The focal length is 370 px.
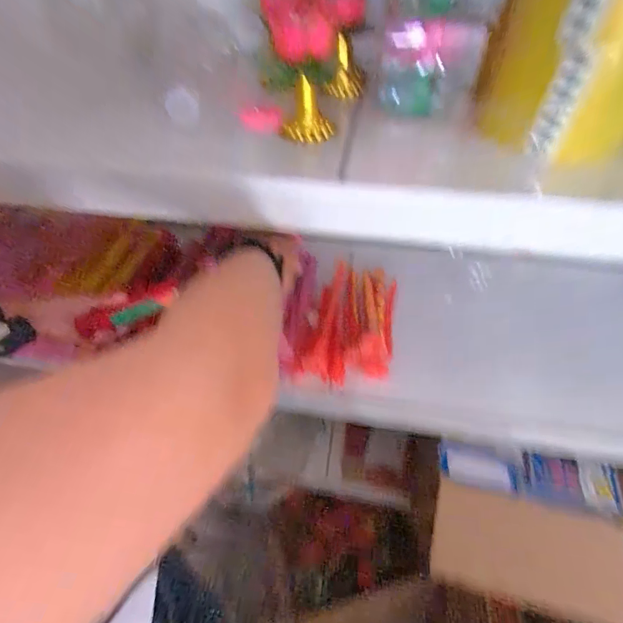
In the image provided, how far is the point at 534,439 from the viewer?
54.4cm

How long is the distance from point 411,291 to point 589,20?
0.38 metres

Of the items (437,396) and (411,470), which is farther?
(411,470)

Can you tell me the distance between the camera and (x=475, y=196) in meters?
0.29

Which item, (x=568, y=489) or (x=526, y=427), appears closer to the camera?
(x=526, y=427)

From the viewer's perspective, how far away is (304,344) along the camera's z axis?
1.973 ft

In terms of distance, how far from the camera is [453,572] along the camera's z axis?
59.2 cm

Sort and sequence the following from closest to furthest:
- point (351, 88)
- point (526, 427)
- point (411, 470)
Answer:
point (351, 88)
point (526, 427)
point (411, 470)

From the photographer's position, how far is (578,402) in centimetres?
54.6

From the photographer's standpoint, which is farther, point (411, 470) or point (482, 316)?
point (411, 470)

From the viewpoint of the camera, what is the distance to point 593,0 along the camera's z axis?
277 millimetres

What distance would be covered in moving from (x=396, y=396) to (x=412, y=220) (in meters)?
0.35

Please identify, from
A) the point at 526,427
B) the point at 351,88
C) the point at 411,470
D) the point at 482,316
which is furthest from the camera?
the point at 411,470

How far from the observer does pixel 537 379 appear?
0.57m

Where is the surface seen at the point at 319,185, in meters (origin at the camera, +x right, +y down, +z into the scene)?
(0.007, -0.105, 0.309)

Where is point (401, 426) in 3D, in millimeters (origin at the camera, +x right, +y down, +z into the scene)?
(143, 183, 591)

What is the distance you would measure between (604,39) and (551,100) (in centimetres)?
4.9

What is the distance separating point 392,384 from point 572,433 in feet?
0.83

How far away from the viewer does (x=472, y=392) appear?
58.0 cm

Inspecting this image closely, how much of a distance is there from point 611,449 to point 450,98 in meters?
0.52

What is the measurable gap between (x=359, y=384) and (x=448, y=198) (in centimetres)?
37.7

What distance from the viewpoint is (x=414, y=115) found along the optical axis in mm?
490

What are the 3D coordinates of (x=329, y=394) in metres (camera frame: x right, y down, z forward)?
(0.029, 0.136, 0.609)
